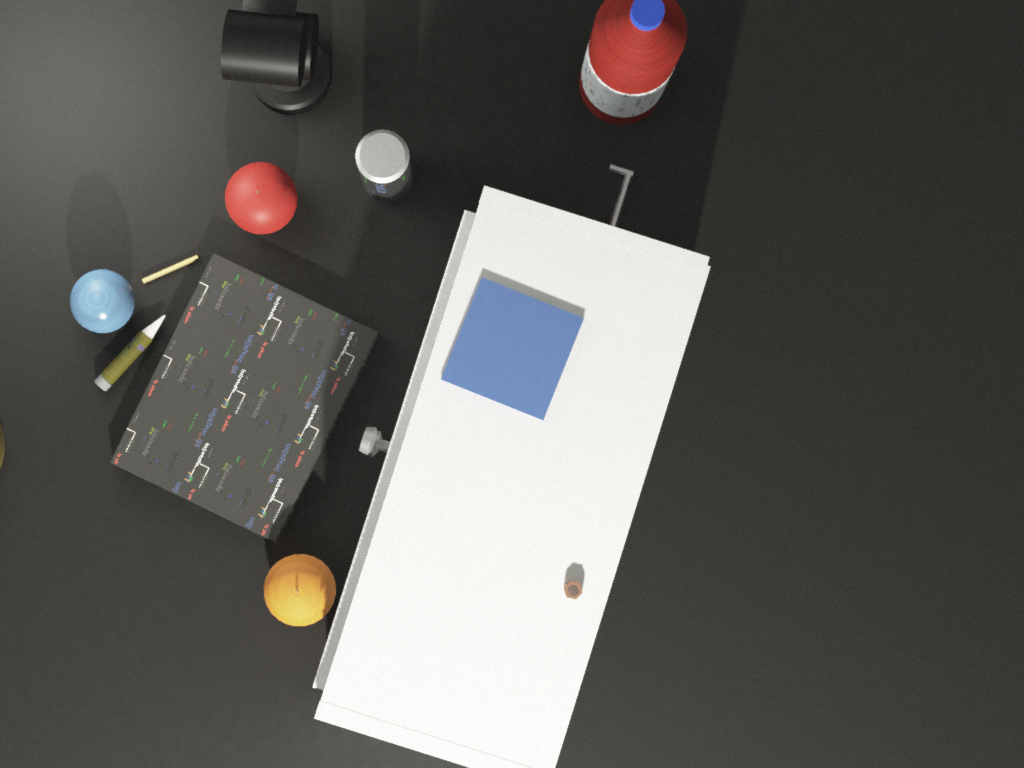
Prompt: Measure how far the surface at (x=214, y=269) and the box at pixel (x=244, y=397) are from each other. Measure in m. Format: JSON
Response: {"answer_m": 0.14}

Prompt: How far off is the can at pixel (x=384, y=165) from whoever took this picture? Measure in m. Format: JSON
Response: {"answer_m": 1.93}

Prompt: Estimate the distance between the camera and the box at pixel (x=244, y=397). Measure in m. Format: JSON
Response: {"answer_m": 2.03}

Prompt: Camera distance of the surface at (x=280, y=222)? Measure in m. Format: JSON
Response: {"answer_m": 2.01}

Prompt: i need the depth for the hex key at pixel (x=622, y=192)
Measure in m. Format: JSON
Response: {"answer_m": 2.06}

Prompt: Give me the range from the camera to the surface at (x=245, y=280). Measure in m. Format: JSON
Response: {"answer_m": 2.03}

